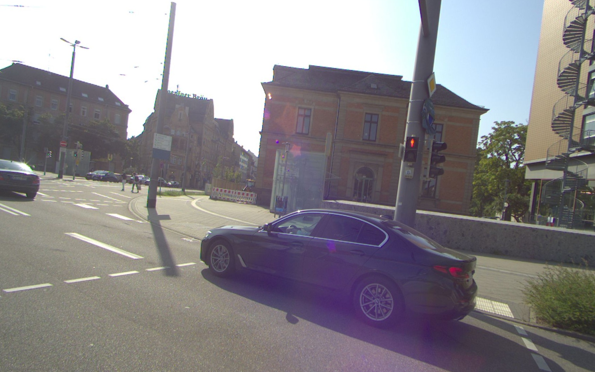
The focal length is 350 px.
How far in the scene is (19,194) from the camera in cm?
1565

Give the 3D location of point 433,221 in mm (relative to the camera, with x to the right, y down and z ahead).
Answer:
(5761, 1442, 14570)

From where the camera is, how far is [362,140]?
31.5m

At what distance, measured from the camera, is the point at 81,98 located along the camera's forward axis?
245 feet

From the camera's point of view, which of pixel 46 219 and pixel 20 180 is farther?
pixel 20 180

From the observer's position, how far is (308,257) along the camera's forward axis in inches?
200

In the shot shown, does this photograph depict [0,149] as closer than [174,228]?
No

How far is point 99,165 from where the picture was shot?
77726 mm

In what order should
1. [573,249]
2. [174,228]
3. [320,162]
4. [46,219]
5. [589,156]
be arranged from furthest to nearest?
[589,156] > [320,162] > [573,249] > [174,228] > [46,219]

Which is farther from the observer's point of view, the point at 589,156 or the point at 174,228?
the point at 589,156

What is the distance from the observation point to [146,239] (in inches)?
362

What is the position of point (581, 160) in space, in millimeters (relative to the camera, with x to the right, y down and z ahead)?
(24631, -2099, 30016)

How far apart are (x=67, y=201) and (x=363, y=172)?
2808 centimetres

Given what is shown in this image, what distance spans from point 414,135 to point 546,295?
3.90 metres

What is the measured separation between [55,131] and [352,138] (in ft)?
204

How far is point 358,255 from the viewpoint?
476 cm

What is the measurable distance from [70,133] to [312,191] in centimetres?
6592

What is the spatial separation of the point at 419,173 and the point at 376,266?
12.1 feet

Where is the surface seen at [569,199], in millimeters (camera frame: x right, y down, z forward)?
(23220, 1075, 29362)

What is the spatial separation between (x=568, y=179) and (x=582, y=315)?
32172 mm

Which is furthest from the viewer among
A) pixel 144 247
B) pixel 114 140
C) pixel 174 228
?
pixel 114 140

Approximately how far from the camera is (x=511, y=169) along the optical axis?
57.6 metres

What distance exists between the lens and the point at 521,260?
13079mm
